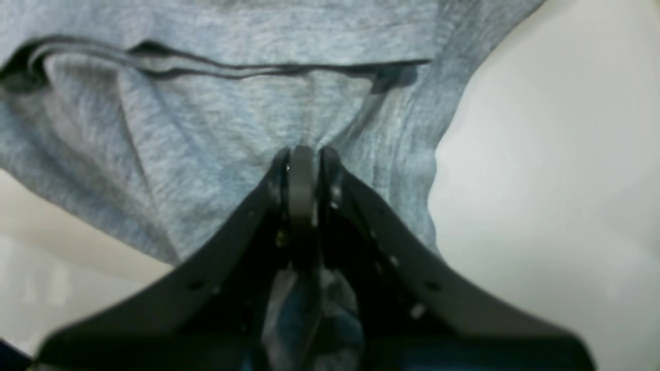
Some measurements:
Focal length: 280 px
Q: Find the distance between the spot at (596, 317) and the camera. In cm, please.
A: 13.4
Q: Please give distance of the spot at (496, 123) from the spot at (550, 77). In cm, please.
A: 3.1
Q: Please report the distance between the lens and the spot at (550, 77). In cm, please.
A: 12.4
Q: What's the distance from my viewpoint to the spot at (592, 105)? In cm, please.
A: 12.6
